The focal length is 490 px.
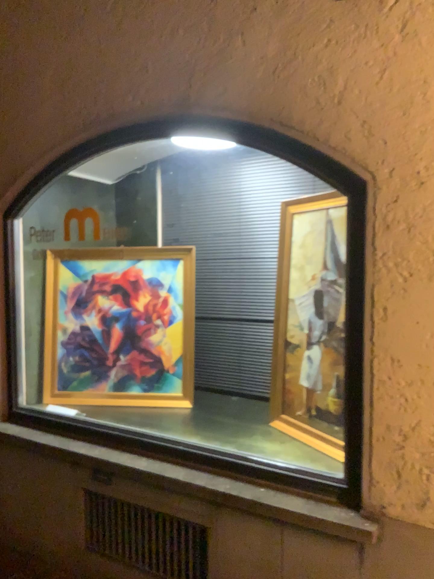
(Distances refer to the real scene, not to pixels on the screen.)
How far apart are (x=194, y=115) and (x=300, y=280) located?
894mm

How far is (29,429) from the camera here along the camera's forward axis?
8.14 feet

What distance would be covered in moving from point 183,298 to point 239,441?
1.05 meters

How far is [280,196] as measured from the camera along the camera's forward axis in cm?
275

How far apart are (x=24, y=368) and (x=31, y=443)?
1.41 feet

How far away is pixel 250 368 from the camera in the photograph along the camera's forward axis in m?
2.92

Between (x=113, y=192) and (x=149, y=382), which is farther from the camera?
(x=113, y=192)

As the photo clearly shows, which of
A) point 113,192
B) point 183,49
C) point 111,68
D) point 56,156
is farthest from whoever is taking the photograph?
point 113,192

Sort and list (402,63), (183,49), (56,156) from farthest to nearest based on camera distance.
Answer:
1. (56,156)
2. (183,49)
3. (402,63)

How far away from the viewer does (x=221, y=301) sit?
9.92ft

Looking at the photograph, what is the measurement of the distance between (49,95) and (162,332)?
4.47ft

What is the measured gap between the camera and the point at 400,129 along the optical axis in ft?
5.04

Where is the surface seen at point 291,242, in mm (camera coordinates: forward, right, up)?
(2381, 368, 201)

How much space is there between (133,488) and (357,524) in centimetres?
99

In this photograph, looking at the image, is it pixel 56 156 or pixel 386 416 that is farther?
pixel 56 156

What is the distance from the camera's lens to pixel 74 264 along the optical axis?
2.85m

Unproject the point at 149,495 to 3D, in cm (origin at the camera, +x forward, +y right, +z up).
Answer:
(211, -29, -92)

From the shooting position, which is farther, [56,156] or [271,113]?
[56,156]

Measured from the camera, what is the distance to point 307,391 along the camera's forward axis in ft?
7.46

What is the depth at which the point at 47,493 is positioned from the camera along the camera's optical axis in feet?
8.00

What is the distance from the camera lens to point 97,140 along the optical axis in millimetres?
2213

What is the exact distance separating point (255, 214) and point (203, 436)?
4.35 feet

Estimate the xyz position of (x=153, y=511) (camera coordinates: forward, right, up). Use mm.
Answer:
(2123, -271, -991)
